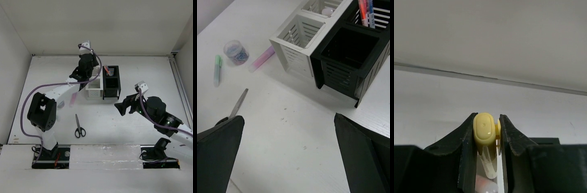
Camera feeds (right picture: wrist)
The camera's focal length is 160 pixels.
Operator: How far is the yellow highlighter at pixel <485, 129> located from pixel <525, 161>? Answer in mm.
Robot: 65 mm
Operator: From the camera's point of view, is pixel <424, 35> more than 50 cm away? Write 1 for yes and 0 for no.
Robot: 0
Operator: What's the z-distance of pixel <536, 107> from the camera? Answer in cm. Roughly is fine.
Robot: 48 cm
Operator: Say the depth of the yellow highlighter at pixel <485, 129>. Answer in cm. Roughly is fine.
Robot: 11 cm
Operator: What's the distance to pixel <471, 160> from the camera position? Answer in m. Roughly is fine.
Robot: 0.10 m
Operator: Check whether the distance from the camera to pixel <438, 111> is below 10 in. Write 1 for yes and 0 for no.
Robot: 0
